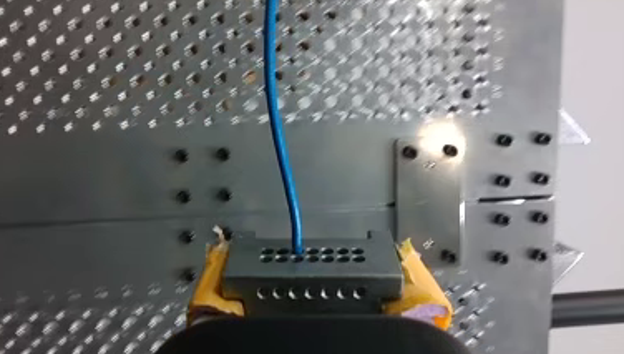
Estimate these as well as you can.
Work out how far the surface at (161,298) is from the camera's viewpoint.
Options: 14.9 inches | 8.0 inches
14.9 inches
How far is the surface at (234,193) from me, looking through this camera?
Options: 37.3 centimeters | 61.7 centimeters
37.3 centimeters
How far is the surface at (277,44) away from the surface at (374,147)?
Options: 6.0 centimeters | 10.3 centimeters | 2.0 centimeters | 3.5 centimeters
10.3 centimeters
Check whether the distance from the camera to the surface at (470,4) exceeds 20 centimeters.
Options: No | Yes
Yes
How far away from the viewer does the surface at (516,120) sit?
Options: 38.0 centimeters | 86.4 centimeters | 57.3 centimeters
38.0 centimeters
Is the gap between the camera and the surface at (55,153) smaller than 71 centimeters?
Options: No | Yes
Yes
